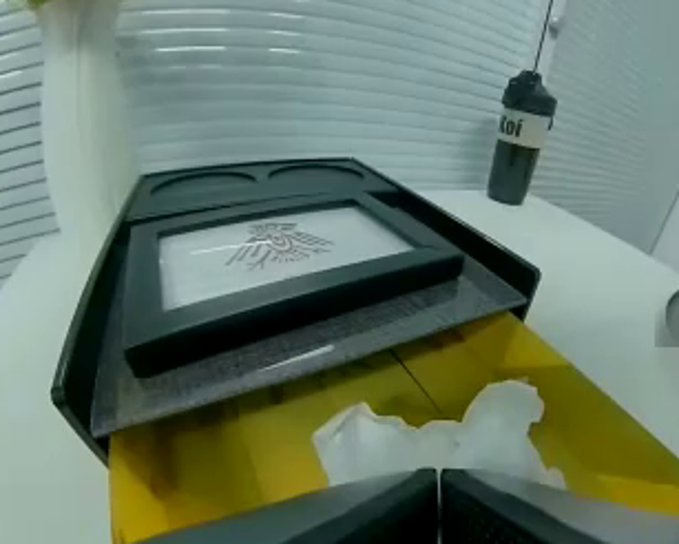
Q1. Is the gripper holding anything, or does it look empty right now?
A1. not clear; crumpled white material is just beyond it

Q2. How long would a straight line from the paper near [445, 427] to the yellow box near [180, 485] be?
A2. 118 mm

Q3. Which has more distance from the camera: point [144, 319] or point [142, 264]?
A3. point [142, 264]

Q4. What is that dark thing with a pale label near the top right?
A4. a dark bottle or tumbler

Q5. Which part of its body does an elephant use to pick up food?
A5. its trunk

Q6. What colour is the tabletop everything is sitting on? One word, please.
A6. white

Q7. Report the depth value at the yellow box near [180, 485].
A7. 130 mm

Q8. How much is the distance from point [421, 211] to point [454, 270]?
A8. 81 mm

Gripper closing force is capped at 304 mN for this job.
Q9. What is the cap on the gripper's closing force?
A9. 304 mN

